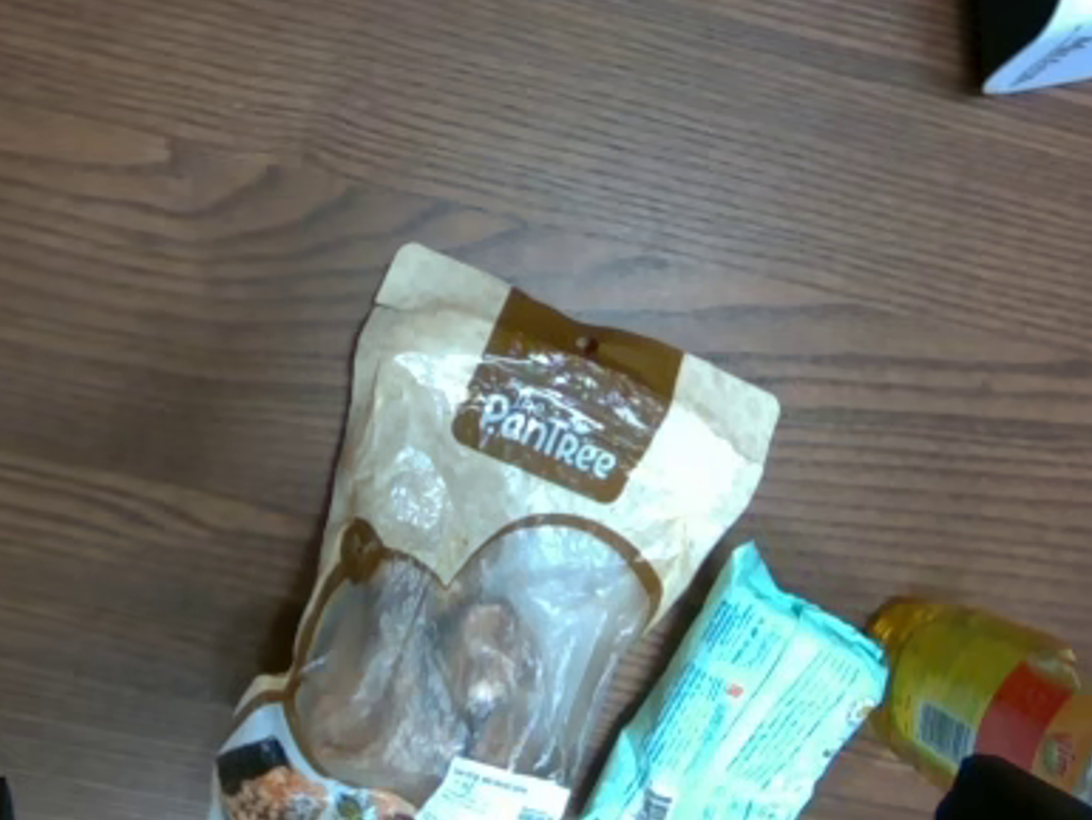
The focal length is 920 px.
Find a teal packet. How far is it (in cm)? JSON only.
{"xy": [761, 702], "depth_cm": 33.7}
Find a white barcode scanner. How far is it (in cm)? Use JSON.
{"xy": [1076, 24], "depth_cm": 29.4}
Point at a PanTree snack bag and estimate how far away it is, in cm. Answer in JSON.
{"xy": [554, 446], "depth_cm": 33.2}
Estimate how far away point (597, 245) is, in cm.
34.4
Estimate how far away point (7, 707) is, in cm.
34.7
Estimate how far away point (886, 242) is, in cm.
35.2
